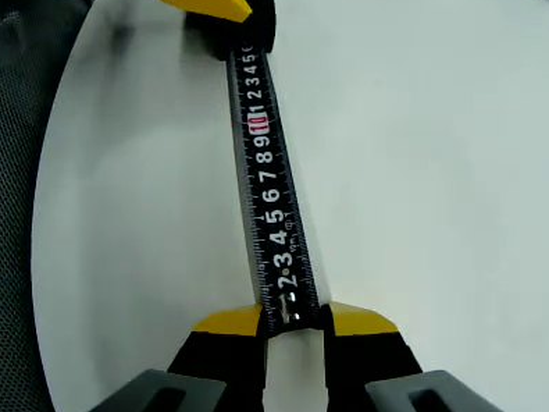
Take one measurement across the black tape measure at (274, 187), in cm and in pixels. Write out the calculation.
Actual size ≈ 2.4 cm
Edges: (242, 193), (293, 185)
Size in pixels = √((293 − 242)² + (193 − 185)²) = 52 px
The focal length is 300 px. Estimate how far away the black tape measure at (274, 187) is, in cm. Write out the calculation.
Depth = focal length × actual size / size in pixels = 300 × 2.4 / 52 = 13.8 cm
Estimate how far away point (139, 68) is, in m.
0.186
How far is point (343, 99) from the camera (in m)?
0.168
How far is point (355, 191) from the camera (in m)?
0.146
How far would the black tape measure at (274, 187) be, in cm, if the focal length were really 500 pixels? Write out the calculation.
Depth = focal length × actual size / size in pixels = 500 × 2.4 / 52 = 23.1 cm
